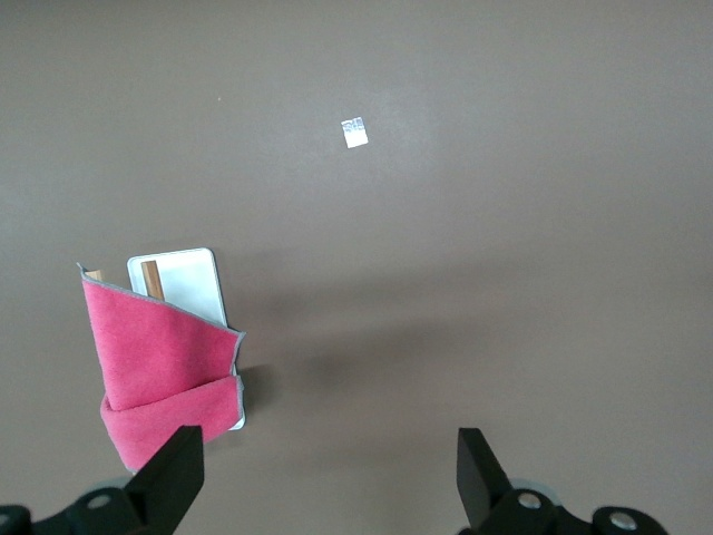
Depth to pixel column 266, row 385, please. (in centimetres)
Approx. 54.8 centimetres.
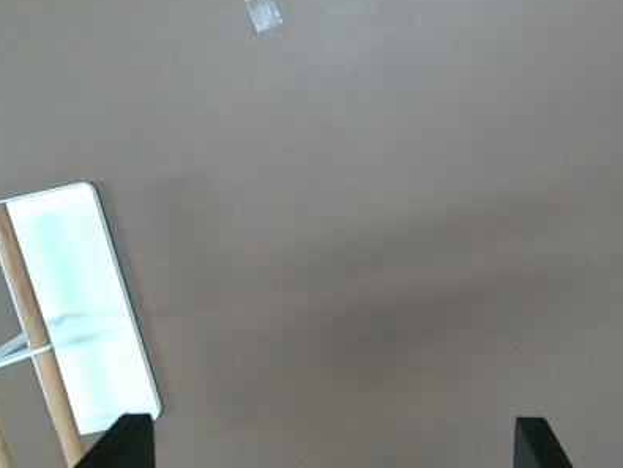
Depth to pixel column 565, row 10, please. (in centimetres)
Approx. 48.6 centimetres.
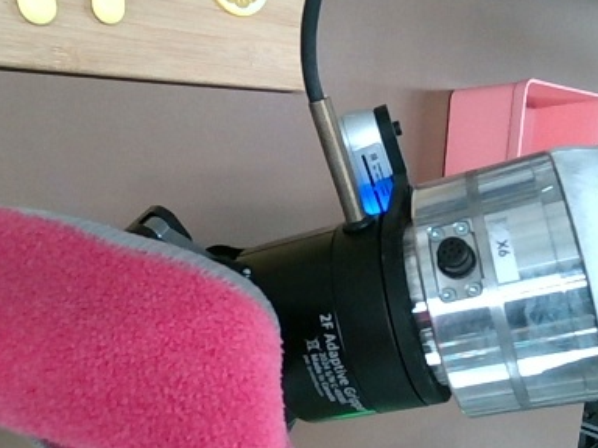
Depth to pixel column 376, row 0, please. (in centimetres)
Approx. 61.4 centimetres.
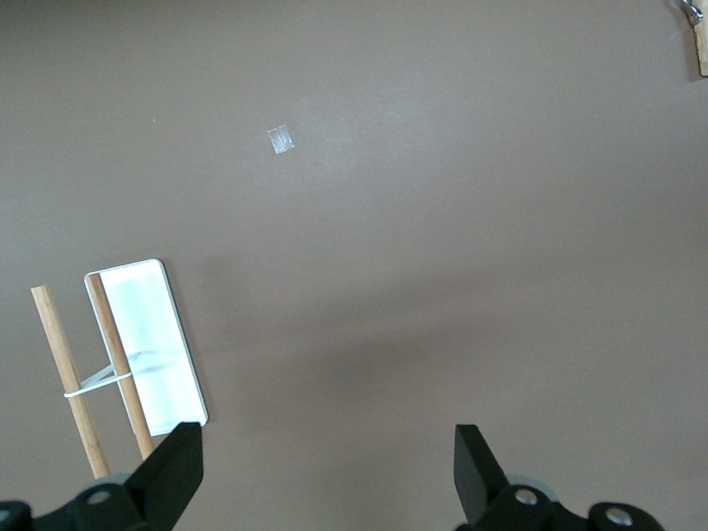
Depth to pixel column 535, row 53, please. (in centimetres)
Approx. 49.9 centimetres.
